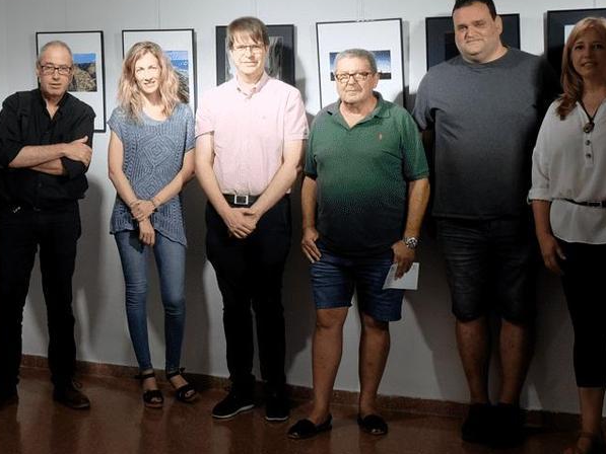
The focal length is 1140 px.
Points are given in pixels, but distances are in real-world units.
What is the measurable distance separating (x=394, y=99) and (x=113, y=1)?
5.46ft

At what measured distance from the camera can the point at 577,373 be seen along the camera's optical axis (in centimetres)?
481

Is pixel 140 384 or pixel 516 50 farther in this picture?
pixel 140 384

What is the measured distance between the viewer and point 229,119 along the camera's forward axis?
5314 mm

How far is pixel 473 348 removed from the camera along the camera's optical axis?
5.07m

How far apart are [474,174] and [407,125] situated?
1.16ft

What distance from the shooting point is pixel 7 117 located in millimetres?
5308

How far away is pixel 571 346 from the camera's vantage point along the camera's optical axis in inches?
207

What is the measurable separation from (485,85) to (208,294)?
1.87m

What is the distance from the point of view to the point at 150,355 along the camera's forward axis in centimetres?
603

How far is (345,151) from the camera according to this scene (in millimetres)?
4958

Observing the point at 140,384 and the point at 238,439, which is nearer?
the point at 238,439

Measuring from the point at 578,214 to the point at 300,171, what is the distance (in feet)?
4.74

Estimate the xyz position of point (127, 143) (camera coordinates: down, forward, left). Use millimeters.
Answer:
(-404, 5454, 844)

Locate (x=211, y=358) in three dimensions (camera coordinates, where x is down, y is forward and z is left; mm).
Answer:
(684, 5925, 475)

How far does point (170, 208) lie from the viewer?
18.0 ft

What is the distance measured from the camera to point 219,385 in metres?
5.92

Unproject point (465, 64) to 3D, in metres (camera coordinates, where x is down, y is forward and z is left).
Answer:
(-0.69, 4.95, -0.69)

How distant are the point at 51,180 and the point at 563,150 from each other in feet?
7.61

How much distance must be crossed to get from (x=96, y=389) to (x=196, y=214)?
1049mm
